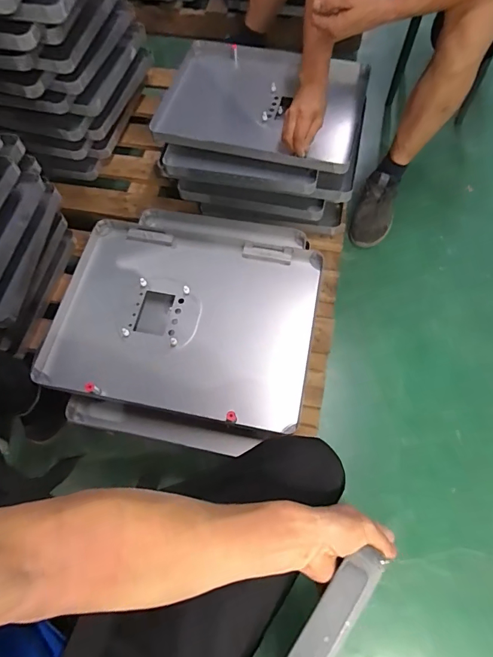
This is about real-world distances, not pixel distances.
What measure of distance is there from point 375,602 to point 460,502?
0.26 meters

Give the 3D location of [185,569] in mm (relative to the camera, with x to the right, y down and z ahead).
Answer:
(-47, 187, 313)

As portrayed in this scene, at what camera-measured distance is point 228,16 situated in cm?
142.7

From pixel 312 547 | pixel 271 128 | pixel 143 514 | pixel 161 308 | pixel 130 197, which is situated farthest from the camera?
pixel 130 197

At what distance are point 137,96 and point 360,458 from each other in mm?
1132

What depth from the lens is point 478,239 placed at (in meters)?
1.12

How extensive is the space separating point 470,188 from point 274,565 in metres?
1.19

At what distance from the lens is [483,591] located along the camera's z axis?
792 mm

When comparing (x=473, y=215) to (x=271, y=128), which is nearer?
(x=271, y=128)

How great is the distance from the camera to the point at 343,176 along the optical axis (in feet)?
2.92

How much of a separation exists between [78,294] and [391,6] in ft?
2.46

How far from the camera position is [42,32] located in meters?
0.77

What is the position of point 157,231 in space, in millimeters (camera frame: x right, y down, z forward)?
(-178, -192, 806)

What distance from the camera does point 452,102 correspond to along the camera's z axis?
2.894 ft

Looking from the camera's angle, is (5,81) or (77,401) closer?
(77,401)

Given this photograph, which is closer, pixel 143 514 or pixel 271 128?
pixel 143 514

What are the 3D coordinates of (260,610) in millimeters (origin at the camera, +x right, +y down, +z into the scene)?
(14, 286, 412)

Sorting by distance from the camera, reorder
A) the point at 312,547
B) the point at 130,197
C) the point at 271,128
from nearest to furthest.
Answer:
1. the point at 312,547
2. the point at 271,128
3. the point at 130,197

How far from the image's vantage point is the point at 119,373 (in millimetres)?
698

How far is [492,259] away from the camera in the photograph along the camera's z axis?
1092mm

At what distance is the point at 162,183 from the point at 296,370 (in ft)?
2.21

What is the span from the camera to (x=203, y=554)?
1.060 ft

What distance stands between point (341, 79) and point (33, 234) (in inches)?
32.01
